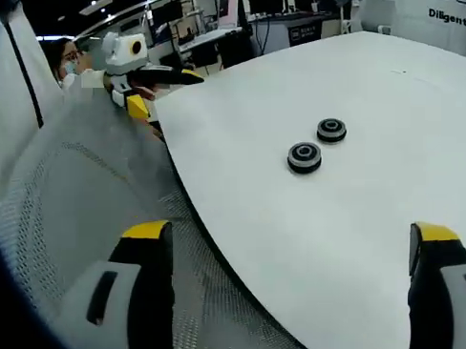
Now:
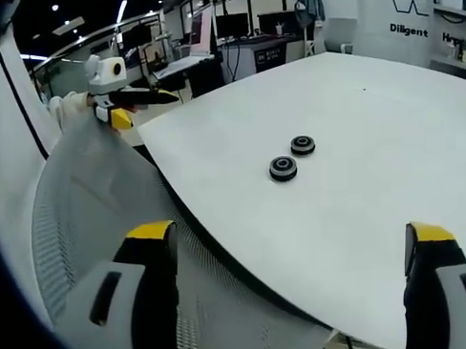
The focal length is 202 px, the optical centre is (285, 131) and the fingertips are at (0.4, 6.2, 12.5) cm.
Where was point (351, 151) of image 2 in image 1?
[386, 140]
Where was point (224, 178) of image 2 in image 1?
[237, 164]
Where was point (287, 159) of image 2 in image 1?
[311, 146]
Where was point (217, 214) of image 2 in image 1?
[223, 206]
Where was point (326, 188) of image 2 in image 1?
[352, 184]
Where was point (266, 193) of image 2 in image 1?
[282, 184]
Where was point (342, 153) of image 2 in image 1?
[375, 141]
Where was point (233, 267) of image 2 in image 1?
[228, 269]
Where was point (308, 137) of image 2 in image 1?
[339, 121]
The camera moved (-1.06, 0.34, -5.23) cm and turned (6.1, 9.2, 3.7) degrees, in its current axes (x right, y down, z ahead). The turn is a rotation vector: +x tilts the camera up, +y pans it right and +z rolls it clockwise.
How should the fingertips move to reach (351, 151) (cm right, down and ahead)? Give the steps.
Match in image 1: (386, 140)
Lens distortion: too large to triangulate
Depth by eye ≈ 35.1 cm
Right of the camera ≈ 12.0 cm
Down from the camera ≈ 3.6 cm
From the fingertips = (right, down, depth) − fingertips = (12.0, 3.6, 35.1) − (0.4, 6.2, 12.5) = (11.6, -2.6, 22.6) cm
Would the fingertips close on that exact spot? no
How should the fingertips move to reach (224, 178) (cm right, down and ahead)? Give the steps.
Match in image 1: (237, 164)
Lens distortion: too large to triangulate
Depth by eye ≈ 31.6 cm
Right of the camera ≈ -9.9 cm
Down from the camera ≈ 7.9 cm
From the fingertips = (right, down, depth) − fingertips = (-9.9, 7.9, 31.6) − (0.4, 6.2, 12.5) = (-10.3, 1.7, 19.1) cm
Would the fingertips close on that exact spot? no
